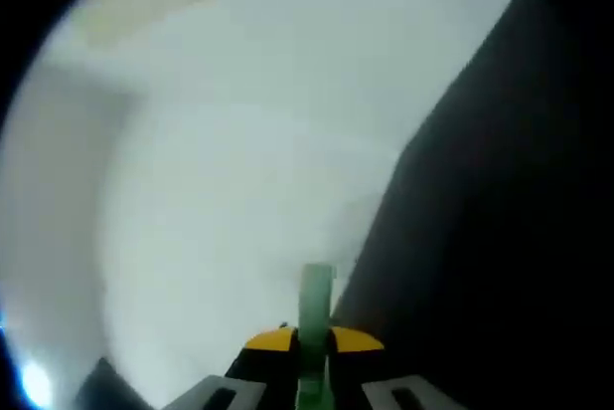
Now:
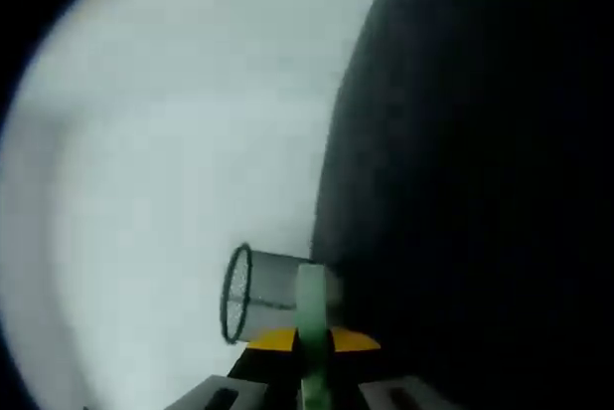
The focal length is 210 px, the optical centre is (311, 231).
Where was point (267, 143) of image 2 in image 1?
[335, 168]
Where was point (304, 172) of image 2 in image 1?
[362, 203]
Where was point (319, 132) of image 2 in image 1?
[384, 168]
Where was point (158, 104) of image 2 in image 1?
[237, 102]
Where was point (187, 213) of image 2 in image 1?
[249, 211]
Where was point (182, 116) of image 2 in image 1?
[260, 121]
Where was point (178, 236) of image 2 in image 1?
[237, 228]
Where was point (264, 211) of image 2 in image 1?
[319, 229]
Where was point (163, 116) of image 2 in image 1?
[241, 116]
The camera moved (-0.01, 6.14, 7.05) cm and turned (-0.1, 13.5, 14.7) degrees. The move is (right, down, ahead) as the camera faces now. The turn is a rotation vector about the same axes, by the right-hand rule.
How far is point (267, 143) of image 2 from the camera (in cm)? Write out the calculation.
Same point in image 1: (335, 168)
Lens distortion: too large to triangulate
Depth by eye ≈ 57.6 cm
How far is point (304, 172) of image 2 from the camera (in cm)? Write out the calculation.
Same point in image 1: (362, 203)
Lens distortion: small
With the camera's turn undone = (362, 203) rotated by (0.1, -13.5, -14.7) degrees = (304, 198)
Disparity in y = 198 - 172 = 26 px
Pixels from centre = 198 - 231 = -33 px
Depth = (focal length × move down - pixels from centre × move ahead) / disparity = (210 × 6.14 - (-33) × 7.05) / 26 = (1289.4 - (-232.65)) / 26 = 1522.05 / 26 = 58.5 cm
